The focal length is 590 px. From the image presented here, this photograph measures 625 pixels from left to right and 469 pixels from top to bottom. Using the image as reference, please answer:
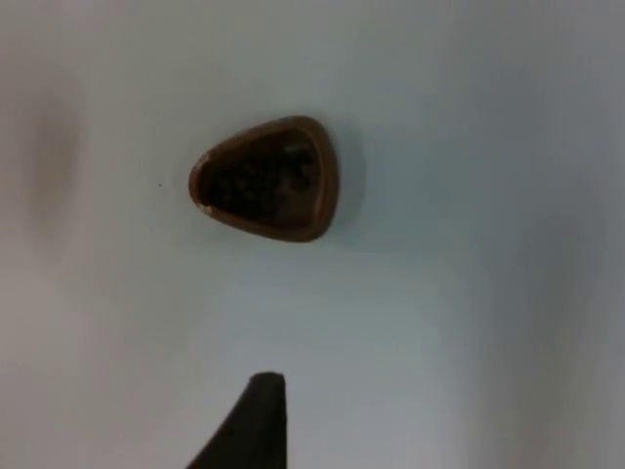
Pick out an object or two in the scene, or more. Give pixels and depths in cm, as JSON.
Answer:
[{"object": "cup", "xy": [267, 177], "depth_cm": 38.3}]

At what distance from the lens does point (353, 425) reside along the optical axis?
37.2cm

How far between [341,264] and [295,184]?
0.194 ft

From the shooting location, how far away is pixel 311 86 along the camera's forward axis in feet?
1.259

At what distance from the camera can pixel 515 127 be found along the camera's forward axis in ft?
1.181

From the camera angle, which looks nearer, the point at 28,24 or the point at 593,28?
the point at 593,28

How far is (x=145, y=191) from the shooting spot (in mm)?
402

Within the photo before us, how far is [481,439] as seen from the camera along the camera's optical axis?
35.8 cm

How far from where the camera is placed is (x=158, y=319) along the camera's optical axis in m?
0.398

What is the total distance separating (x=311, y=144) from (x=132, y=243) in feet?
0.460

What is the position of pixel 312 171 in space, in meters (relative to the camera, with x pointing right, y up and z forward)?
(0.000, 0.051, 0.380)

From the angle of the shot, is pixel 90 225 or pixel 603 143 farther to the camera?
pixel 90 225

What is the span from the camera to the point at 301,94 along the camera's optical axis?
385mm

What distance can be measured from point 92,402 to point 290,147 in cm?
21.7

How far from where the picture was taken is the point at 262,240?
0.386 metres

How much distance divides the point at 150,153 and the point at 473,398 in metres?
0.260

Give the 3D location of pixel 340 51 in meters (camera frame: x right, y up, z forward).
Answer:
(0.018, 0.128, 0.381)
